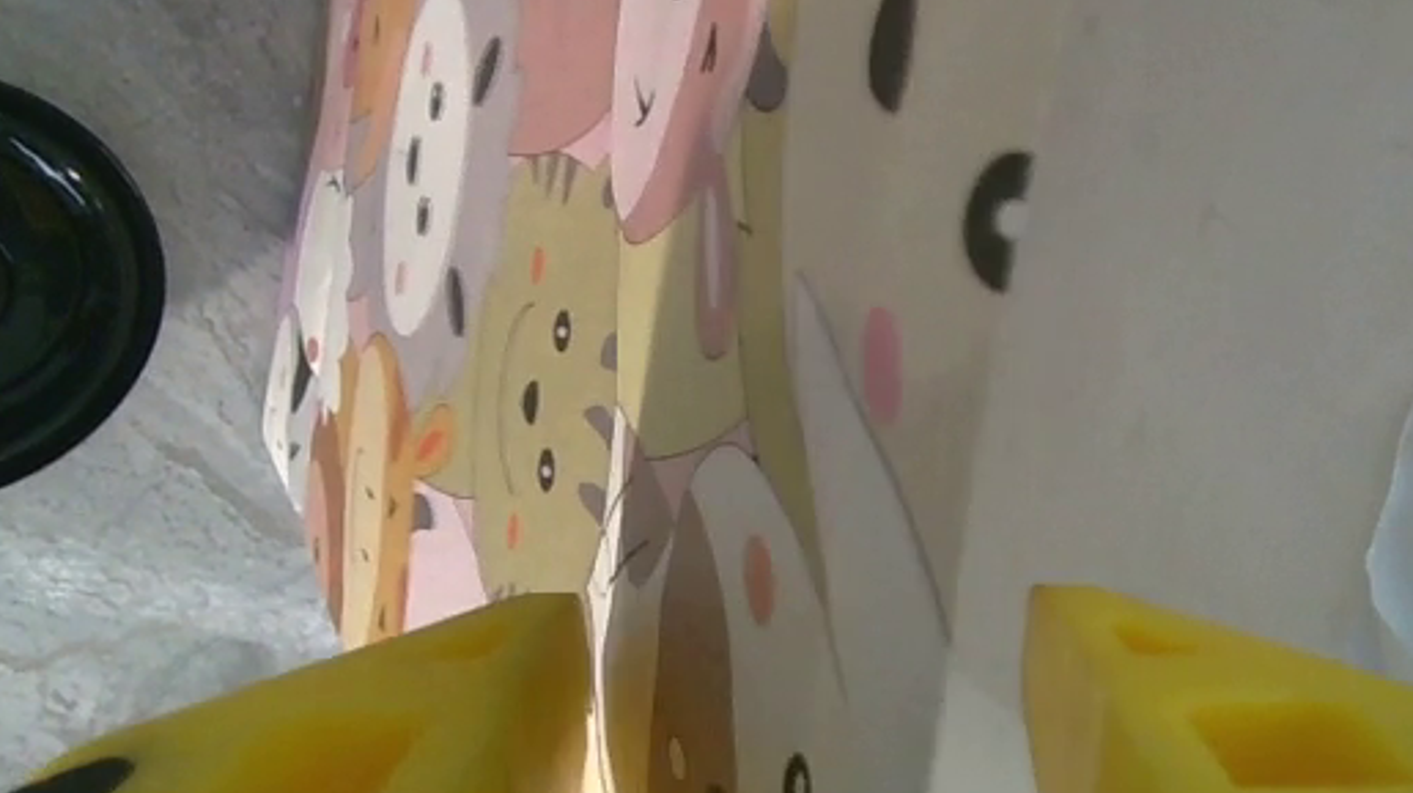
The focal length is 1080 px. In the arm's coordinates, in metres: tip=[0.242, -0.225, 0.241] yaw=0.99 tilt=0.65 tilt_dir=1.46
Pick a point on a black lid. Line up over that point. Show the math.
Black lid: at (31, 281)
Spot straight below the gripper: (332, 281)
Error right in the image ~ -0.060 m
Error up in the image ~ 0.004 m
Image right, in the arm's axes = (cos(yaw), sin(yaw)) = (cos(0.99), sin(0.99)) = (0.549, 0.836)
Image up, in the arm's axes = (-sin(yaw), cos(yaw)) = (-0.836, 0.549)
Move = error right * image right + error up * image up = -0.060 * (0.549, 0.836) + 0.004 * (-0.836, 0.549) = (-0.036, -0.048) m
Goal = tip + move = (0.242, -0.225) + (-0.036, -0.048) = (0.206, -0.273) m
Distance to move = sqrt((-0.036)**2 + (-0.048)**2) = 0.060 m
Lined up to begin with (within 0.02 m)? 0.060 >= 0.02, so no
